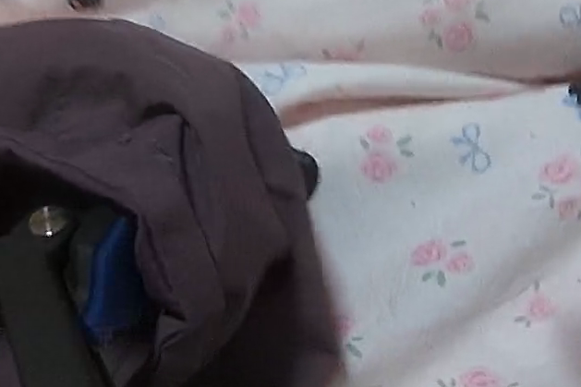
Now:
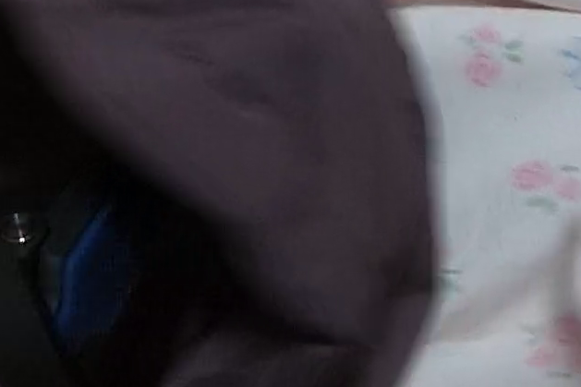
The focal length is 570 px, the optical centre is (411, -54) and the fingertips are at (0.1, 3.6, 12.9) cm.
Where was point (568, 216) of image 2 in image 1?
[465, 284]
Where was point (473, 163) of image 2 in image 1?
[374, 249]
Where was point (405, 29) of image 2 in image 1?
[309, 140]
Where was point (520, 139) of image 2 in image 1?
[416, 222]
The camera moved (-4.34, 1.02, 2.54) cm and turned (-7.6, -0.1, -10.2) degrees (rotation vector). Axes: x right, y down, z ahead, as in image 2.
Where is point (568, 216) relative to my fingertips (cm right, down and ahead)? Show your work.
In image 1: (465, 284)
Lens distortion: too large to triangulate
Depth ≈ 14.0 cm
Right of the camera ≈ 4.3 cm
Down from the camera ≈ 7.4 cm
From the fingertips = (right, down, depth) - fingertips = (4.3, 7.4, 14.0) - (0.1, 3.6, 12.9) = (4.2, 3.8, 1.1) cm
Between the fingers? no
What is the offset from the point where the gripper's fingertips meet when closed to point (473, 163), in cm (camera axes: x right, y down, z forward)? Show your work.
In image 1: (374, 249)
Lens distortion: too large to triangulate
Depth ≈ 14.9 cm
Right of the camera ≈ 1.7 cm
Down from the camera ≈ 6.0 cm
From the fingertips = (right, down, depth) - fingertips = (1.7, 6.0, 14.9) - (0.1, 3.6, 12.9) = (1.6, 2.4, 2.0) cm
Between the fingers? no
